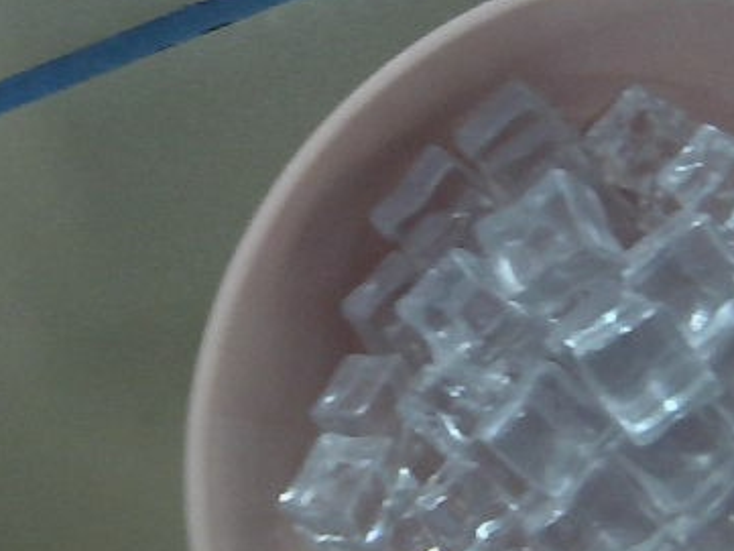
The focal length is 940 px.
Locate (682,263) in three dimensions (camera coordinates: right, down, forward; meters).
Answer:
(0.069, -0.003, 0.211)

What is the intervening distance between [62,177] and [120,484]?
96mm

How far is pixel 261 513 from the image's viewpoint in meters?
0.21

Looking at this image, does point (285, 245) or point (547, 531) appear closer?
point (285, 245)

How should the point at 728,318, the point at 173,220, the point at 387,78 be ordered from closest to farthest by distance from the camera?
the point at 387,78, the point at 728,318, the point at 173,220

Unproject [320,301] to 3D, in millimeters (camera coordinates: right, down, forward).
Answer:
(-11, 6, 226)

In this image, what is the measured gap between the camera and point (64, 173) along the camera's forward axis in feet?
0.95

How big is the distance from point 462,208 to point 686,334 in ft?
0.19

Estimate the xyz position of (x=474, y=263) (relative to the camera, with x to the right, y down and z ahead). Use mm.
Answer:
(24, -3, 215)

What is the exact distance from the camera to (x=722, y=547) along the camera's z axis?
212mm

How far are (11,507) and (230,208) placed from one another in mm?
114

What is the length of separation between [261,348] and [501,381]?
5.6 centimetres

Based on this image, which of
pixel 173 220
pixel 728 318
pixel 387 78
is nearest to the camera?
pixel 387 78

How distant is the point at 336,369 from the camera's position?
239 mm

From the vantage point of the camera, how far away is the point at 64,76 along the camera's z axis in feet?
0.95

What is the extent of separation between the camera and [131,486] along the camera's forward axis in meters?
0.28

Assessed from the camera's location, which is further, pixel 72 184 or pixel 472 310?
pixel 72 184

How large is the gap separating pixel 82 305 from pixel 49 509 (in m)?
0.06

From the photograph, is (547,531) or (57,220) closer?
(547,531)

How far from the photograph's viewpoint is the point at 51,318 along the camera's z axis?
28.6cm

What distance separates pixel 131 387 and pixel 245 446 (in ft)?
0.31

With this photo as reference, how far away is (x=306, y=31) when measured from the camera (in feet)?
0.93

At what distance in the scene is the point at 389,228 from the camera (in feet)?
0.74
